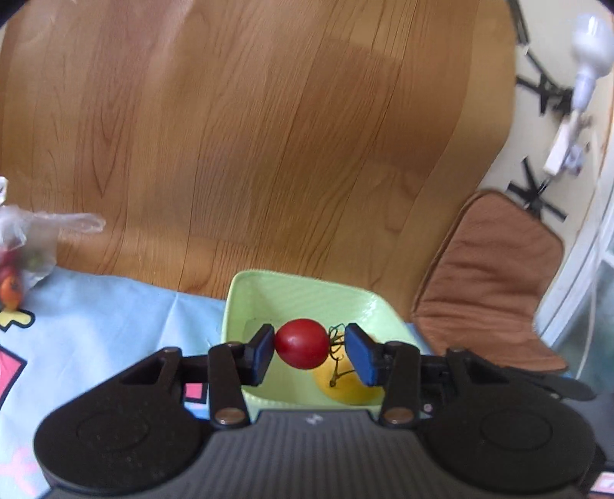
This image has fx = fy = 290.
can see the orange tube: No
wooden board pixel: 269,134
distance from the surface at 446,248 to the surface at 166,262: 15 inches
blue cartoon cloth (x, y): 96,319
real distance the surface at 368,313 to the pale green bowl at 269,296: 5 inches
the surface at 108,290 distance from viewpoint: 10 inches
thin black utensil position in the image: No thin black utensil in this image
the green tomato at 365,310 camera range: Can't see any green tomato
